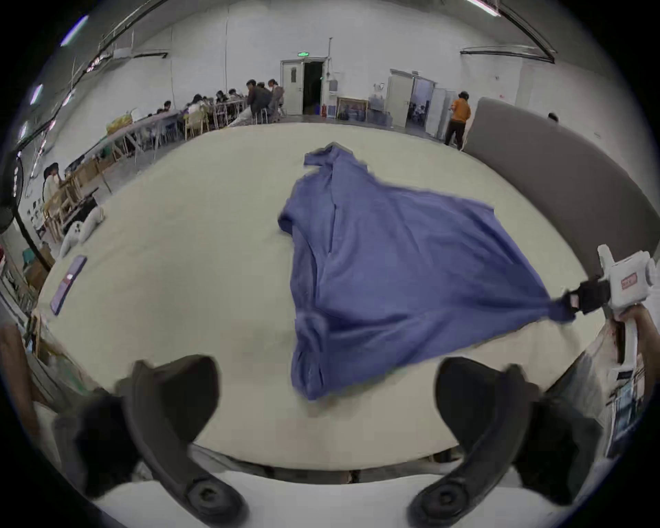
Question: Please identify which of the spot at (472, 219) and the spot at (405, 387) is nearest the camera.
Answer: spot at (405, 387)

Question: how far is it the spot at (405, 387) to the spot at (472, 219)
In cm, please. Just the number.
Answer: 37.8

Question: distance camera the spot at (263, 233)
In cm, please. Just the number.
Answer: 28.1

